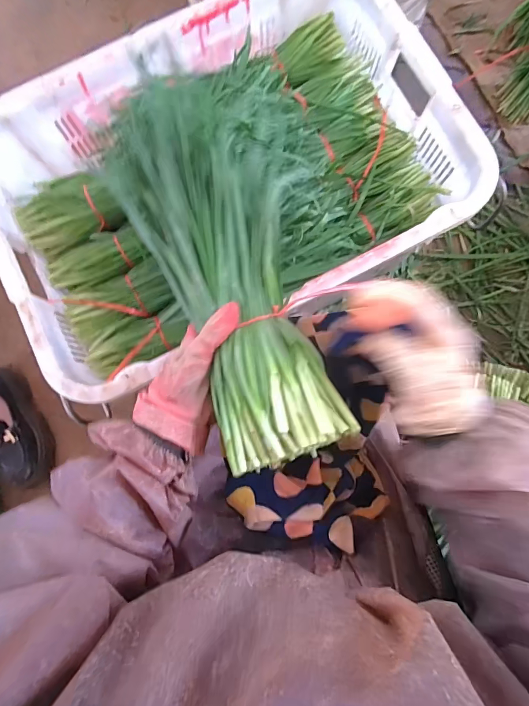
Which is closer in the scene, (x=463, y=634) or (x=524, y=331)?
(x=463, y=634)

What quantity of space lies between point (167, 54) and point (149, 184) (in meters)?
0.363

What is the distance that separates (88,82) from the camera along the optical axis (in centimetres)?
57.7

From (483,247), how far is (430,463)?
76.3cm

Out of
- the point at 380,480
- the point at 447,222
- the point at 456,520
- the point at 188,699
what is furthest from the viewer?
the point at 447,222

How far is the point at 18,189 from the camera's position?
62.4 cm

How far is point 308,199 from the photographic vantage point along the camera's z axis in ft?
1.931

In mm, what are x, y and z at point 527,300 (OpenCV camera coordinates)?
(579, -115, 833)

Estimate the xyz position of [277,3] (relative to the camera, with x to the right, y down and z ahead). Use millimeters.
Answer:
(21, -565, 611)

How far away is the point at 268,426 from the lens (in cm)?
30.8

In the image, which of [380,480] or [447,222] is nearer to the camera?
[380,480]

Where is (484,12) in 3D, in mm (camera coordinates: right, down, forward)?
(581, -896, 997)

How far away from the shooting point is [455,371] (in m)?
0.282

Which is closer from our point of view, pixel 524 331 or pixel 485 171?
pixel 485 171

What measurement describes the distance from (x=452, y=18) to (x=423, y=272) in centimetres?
73.5

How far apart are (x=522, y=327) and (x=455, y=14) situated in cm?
87.4

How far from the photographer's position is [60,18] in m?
0.996

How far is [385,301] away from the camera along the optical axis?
276mm

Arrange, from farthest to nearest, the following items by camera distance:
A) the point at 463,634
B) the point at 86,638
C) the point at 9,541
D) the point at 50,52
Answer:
the point at 50,52 > the point at 9,541 > the point at 463,634 > the point at 86,638

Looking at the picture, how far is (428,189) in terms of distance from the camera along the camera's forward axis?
23.12 inches

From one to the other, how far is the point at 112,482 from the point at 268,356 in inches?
6.16

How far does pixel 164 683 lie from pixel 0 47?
4.526 ft

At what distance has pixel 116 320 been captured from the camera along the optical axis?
58.4 centimetres
